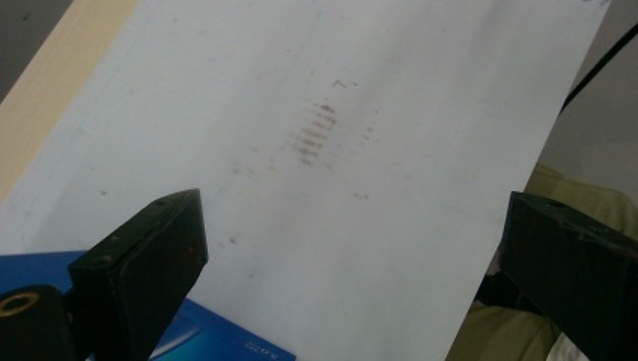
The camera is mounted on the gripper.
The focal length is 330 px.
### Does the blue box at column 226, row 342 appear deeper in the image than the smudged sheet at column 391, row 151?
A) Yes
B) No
B

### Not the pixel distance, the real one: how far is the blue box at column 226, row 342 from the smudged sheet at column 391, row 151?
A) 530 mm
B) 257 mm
B

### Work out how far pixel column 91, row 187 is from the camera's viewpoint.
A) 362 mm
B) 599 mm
A

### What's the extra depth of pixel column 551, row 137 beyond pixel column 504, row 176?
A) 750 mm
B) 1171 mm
A

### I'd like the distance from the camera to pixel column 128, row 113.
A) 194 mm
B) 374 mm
B

